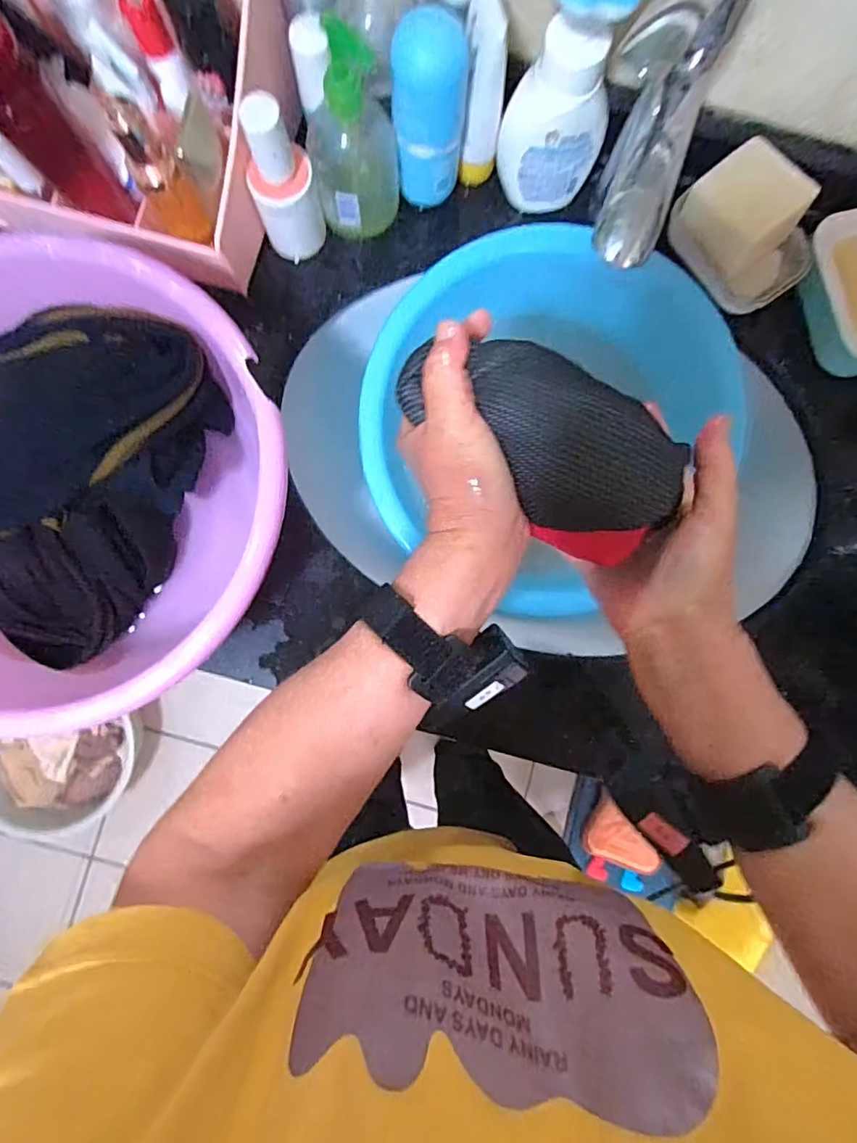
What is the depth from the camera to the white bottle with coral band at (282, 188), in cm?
42.2
